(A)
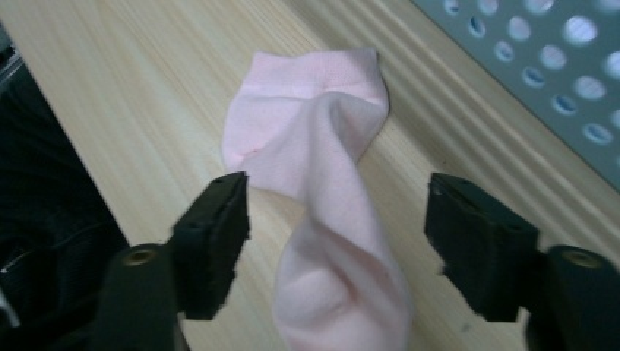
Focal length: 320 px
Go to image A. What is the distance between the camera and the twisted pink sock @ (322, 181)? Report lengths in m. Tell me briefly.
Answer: Roughly 0.108 m from the viewpoint.
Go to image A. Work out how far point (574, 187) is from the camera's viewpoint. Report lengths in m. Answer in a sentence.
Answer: It's 0.133 m away.
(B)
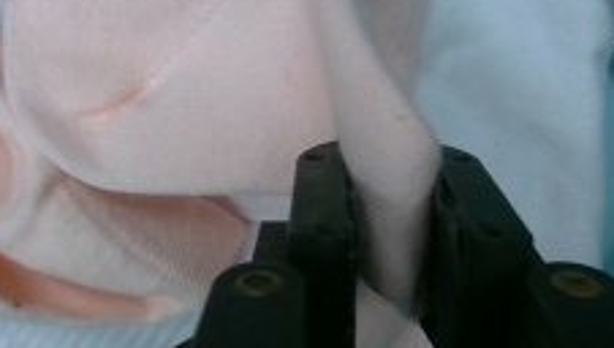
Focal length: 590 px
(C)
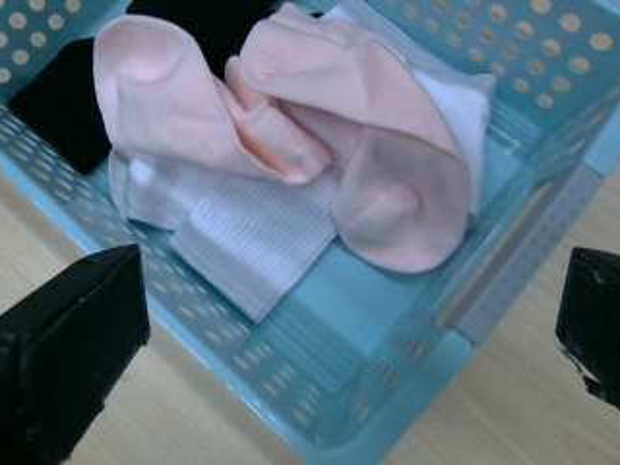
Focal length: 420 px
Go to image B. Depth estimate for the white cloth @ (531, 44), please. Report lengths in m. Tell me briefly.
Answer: 0.125 m from the camera.
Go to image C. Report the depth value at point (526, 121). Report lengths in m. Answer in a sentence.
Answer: Point (526, 121) sits about 0.239 m away.
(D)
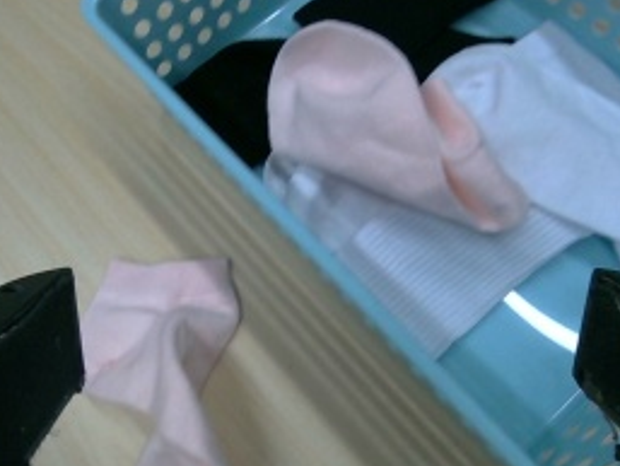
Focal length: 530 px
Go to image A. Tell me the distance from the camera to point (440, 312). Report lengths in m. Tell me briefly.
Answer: 0.137 m.
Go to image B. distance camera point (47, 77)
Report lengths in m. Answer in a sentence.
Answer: It's 0.093 m away.
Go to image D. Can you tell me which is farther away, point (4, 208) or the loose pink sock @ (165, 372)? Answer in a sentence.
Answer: Point (4, 208) is farther.
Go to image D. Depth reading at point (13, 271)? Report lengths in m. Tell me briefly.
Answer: Roughly 0.283 m.
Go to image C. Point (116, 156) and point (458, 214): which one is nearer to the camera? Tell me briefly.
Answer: Closer: point (458, 214)
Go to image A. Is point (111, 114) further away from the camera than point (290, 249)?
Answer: Yes
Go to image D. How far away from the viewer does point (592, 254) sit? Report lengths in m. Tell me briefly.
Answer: 0.261 m from the camera.
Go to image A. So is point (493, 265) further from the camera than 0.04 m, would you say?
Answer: Yes
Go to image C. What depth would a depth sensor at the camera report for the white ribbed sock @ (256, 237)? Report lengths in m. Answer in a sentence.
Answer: It's about 0.229 m away.
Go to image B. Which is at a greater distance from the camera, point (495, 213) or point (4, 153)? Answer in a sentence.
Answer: I think point (4, 153).
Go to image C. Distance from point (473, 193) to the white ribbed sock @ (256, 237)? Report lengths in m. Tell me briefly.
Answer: Best guess: 0.116 m.
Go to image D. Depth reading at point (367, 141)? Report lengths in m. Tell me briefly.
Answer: 0.242 m, roughly.
